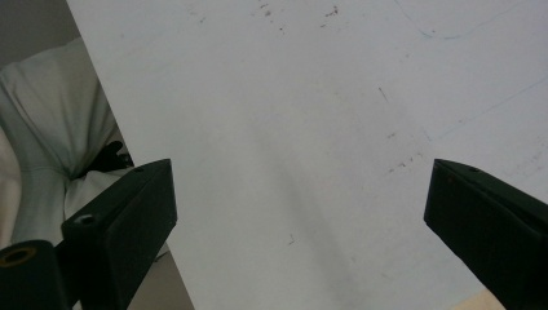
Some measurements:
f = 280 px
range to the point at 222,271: 24 cm
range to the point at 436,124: 25 cm
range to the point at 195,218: 25 cm
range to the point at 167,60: 28 cm
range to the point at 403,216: 24 cm
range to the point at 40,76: 43 cm
